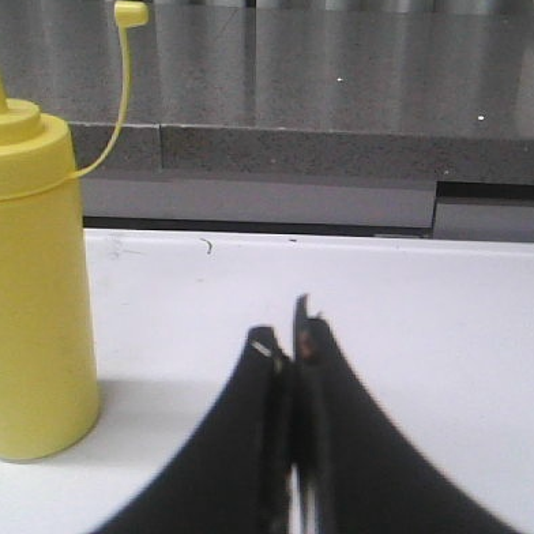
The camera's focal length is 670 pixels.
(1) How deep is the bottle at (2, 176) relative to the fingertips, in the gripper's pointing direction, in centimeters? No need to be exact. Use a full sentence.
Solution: Depth-wise, along the approach, the bottle at (2, 176) lies in front of the fingers by 16 centimeters.
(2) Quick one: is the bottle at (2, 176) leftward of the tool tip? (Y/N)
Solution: Y
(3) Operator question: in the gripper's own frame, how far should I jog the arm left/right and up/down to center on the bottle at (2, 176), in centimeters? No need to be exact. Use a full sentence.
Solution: Aligning the claw with the bottle at (2, 176) in the gripper frame takes 12 centimeters to the left and 2 centimeters down.
